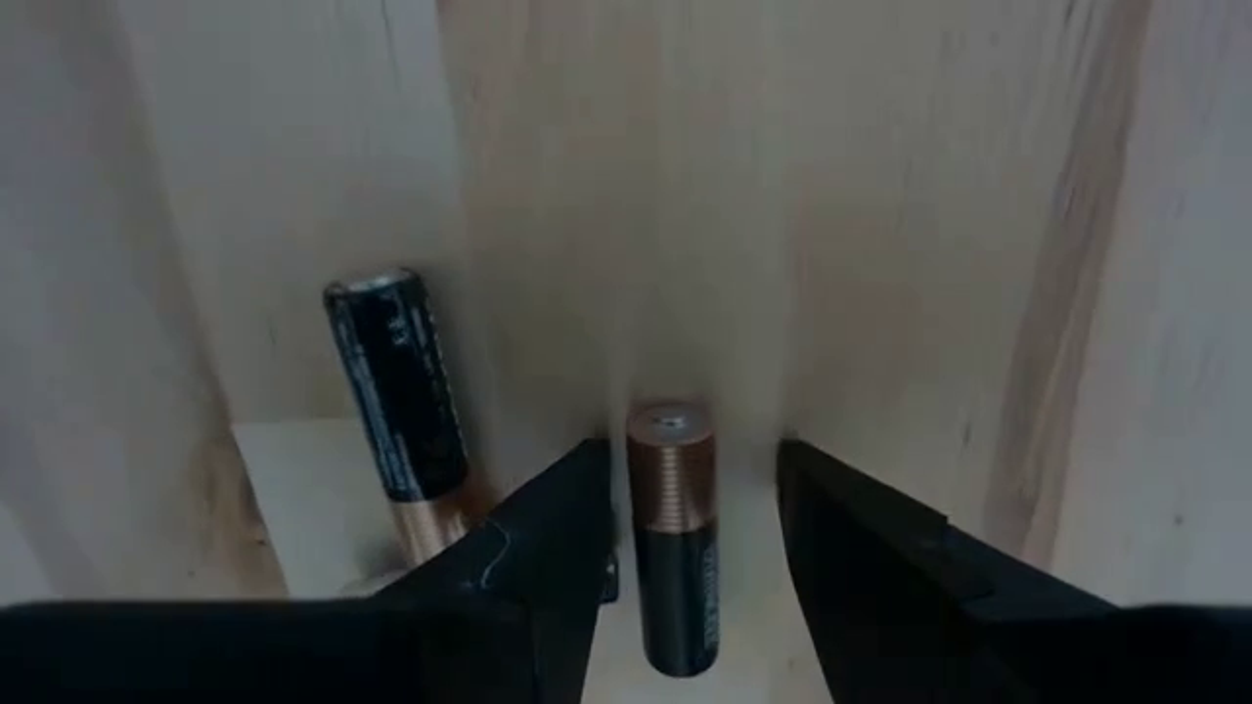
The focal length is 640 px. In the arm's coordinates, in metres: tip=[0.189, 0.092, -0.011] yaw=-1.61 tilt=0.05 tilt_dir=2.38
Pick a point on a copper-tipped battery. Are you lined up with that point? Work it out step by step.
Copper-tipped battery: at (671, 460)
Spot straight below the gripper: (693, 464)
Offset right in the image: about -0.004 m
Offset up in the image: about 0.009 m
Image right, in the arm's axes = (cos(yaw), sin(yaw)) = (cos(-1.61), sin(-1.61)) = (-0.039, -0.999)
Image up, in the arm's axes = (-sin(yaw), cos(yaw)) = (0.999, -0.039)
Move = offset right * image right + offset up * image up = -0.004 * (-0.039, -0.999) + 0.009 * (0.999, -0.039) = (0.009, 0.004) m
Target = tip + move = (0.189, 0.092) + (0.009, 0.004) = (0.198, 0.096) m
Distance to move = sqrt(0.009^2 + 0.004^2) = 0.010 m
Lined up (within 0.02 m)? 0.010 < 0.02, so yes
